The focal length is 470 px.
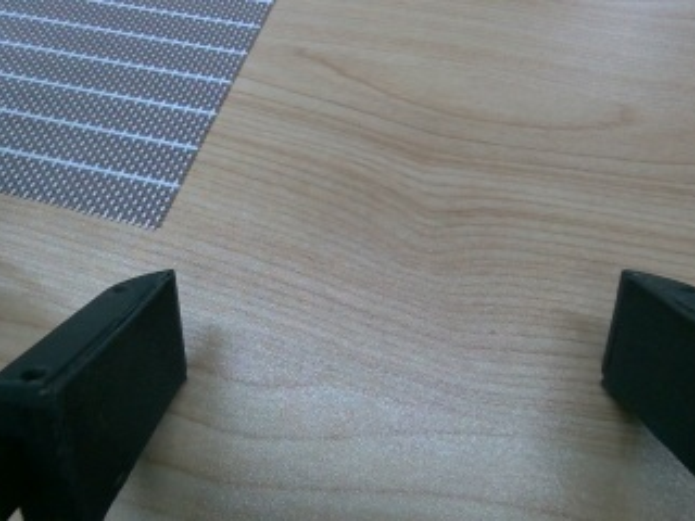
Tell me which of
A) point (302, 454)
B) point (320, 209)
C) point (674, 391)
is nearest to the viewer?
point (674, 391)

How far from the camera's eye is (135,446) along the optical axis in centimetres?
7.1

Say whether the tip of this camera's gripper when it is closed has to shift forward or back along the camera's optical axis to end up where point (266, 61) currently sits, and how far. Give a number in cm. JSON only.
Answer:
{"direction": "forward", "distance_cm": 2.8}

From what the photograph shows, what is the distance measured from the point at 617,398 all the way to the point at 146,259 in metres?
0.11

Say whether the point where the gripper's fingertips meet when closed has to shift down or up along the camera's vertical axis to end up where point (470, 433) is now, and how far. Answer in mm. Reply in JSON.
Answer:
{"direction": "down", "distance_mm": 28}

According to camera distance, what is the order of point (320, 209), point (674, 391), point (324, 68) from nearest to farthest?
point (674, 391) → point (320, 209) → point (324, 68)

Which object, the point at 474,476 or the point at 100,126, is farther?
the point at 100,126

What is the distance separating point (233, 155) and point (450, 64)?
2.74 inches

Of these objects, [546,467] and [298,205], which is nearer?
[546,467]

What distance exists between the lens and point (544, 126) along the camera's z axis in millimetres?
128

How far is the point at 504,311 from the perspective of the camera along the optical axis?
104 mm

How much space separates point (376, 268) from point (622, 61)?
102 millimetres

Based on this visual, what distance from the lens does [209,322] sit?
0.10 metres

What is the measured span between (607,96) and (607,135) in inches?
0.59

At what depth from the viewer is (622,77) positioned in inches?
5.38

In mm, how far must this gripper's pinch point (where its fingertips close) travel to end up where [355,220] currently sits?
18

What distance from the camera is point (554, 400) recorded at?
0.313ft

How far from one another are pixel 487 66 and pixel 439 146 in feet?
0.12

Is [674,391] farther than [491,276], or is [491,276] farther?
[491,276]

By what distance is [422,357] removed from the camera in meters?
0.10

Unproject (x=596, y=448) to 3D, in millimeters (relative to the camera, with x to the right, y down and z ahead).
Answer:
(49, 37, 91)

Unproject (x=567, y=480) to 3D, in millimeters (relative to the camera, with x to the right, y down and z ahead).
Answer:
(42, 42, 89)

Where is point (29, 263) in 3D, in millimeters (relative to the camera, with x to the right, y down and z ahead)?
(-75, 1, 111)

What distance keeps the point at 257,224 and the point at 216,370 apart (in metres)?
0.04

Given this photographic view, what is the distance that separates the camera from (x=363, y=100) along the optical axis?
133 millimetres

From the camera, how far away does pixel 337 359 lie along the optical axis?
0.10 m

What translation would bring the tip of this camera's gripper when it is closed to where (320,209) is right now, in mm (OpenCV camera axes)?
(-17, -19, 5)
